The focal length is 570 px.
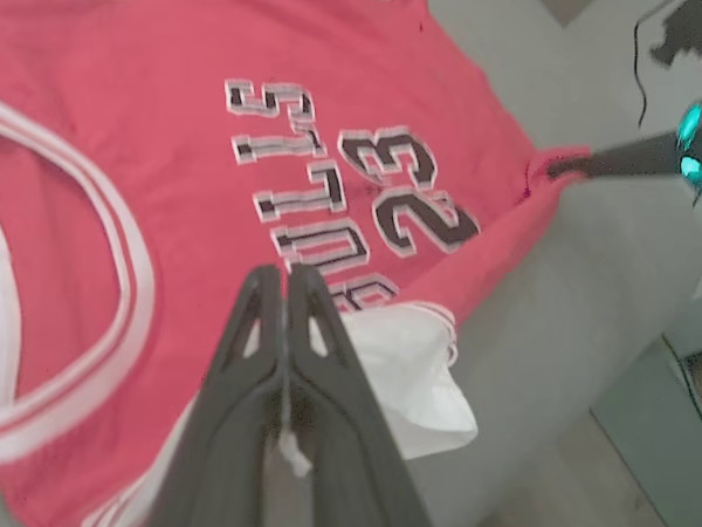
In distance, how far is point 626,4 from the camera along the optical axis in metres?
1.012

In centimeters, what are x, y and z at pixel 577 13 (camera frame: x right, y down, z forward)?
(39.9, -44.4, 103.8)

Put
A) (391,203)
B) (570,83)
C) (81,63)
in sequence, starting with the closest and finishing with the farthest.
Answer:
(81,63)
(391,203)
(570,83)

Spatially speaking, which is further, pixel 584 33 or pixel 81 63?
pixel 584 33

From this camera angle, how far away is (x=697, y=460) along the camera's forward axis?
103.0 cm

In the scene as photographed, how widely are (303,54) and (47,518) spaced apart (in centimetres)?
28.7

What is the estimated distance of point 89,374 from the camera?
0.678ft

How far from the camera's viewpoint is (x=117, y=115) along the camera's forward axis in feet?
0.837

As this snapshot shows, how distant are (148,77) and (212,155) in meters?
0.052

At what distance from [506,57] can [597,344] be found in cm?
27.5

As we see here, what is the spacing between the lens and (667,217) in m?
0.635

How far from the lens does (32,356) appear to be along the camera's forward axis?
7.83 inches

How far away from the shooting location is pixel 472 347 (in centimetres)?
35.5

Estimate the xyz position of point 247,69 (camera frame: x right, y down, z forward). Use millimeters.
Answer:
(-59, -110, 317)

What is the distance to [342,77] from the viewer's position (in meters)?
0.368

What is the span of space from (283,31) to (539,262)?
243mm

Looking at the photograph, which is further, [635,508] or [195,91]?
[635,508]

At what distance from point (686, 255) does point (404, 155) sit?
16.18 inches

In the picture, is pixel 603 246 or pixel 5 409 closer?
pixel 5 409

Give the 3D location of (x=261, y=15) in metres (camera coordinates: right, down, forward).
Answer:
(-0.056, -0.155, 0.347)

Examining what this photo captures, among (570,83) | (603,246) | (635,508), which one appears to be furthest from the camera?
(635,508)

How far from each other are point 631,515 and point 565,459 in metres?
0.151

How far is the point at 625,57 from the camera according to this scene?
1.045 meters
